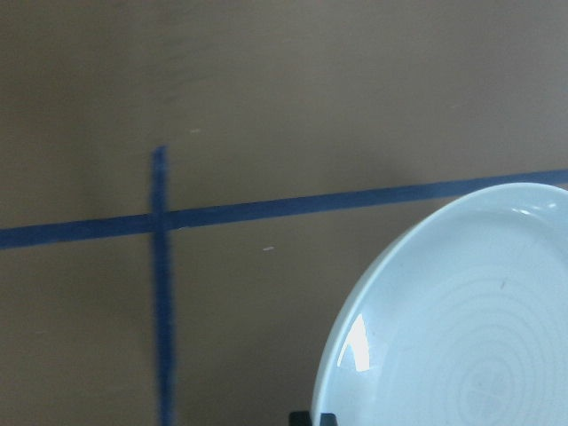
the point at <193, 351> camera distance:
22.1 cm.
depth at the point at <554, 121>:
30.0 cm.
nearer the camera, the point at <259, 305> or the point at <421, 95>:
The point at <259, 305>.
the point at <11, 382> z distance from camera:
19.6 cm.
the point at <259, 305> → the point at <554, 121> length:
25.2 cm.
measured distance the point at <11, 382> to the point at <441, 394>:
20.2 cm.
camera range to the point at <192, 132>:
22.4 cm.
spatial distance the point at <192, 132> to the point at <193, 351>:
11.8 cm.
